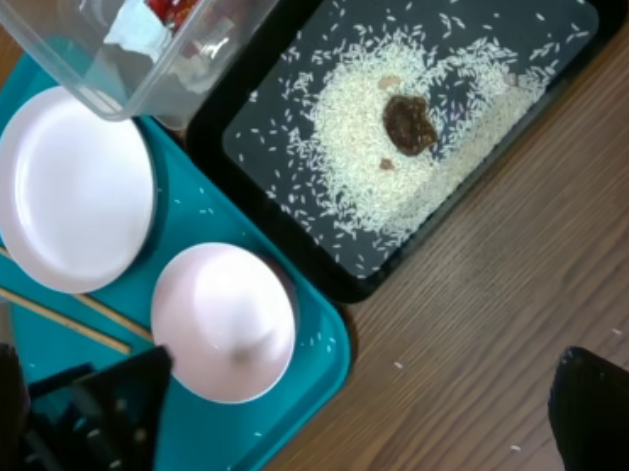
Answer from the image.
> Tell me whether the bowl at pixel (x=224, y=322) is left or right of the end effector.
Left
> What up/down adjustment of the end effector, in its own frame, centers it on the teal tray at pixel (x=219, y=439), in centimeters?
Down 32.9 centimeters
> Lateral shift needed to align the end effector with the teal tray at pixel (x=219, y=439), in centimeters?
Left 5.8 centimeters
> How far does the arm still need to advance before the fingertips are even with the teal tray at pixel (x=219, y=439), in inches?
10.2 inches
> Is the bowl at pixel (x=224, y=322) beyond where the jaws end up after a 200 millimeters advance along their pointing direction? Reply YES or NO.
YES
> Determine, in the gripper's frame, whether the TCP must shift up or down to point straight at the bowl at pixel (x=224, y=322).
Down
